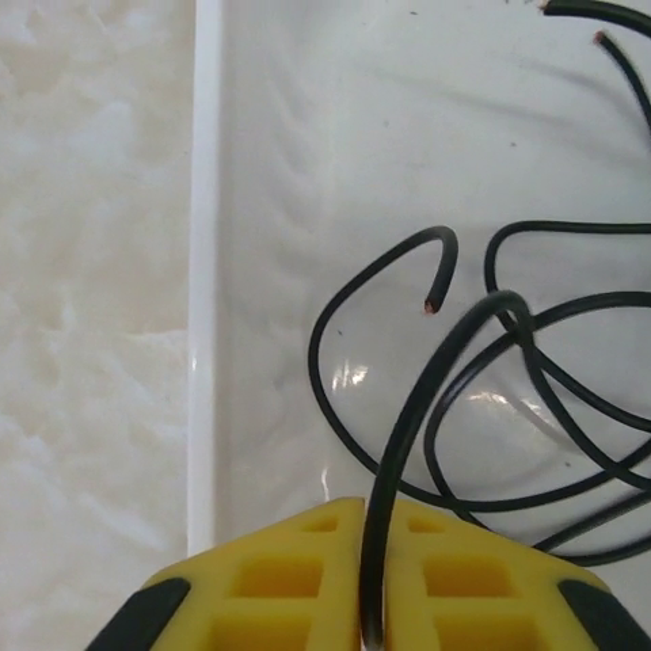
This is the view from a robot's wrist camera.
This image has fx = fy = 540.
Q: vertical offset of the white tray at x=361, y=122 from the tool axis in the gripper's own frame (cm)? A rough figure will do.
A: 6cm up
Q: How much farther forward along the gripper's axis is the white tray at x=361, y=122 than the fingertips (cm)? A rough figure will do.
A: 11cm
